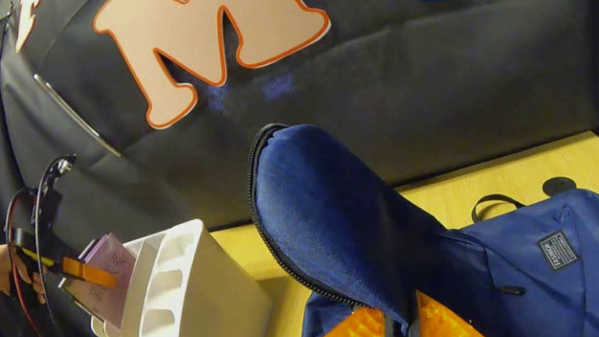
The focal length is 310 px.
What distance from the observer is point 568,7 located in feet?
0.79

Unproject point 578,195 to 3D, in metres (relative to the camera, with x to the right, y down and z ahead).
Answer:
(0.323, 0.039, 0.248)

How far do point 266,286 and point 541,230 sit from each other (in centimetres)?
45.0

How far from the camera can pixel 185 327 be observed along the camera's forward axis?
0.30 m

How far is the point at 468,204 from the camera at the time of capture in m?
0.39

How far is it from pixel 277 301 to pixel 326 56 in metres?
0.43

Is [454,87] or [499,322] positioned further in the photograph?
[454,87]

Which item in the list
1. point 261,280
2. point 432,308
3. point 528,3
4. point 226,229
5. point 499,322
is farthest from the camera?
point 226,229

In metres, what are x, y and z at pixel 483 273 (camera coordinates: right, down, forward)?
(0.192, 0.134, 0.271)

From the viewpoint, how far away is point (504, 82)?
34.0 centimetres

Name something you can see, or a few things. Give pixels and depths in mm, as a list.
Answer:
- schoolbag [580,296]: 177 mm

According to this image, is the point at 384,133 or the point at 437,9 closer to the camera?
the point at 437,9

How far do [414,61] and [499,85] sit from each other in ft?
0.42

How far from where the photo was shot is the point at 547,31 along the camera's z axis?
0.898ft

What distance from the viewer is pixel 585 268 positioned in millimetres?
192

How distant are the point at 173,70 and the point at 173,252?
1.018ft

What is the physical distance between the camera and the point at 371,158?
18.61 inches

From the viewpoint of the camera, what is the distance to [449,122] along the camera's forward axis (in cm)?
40.3
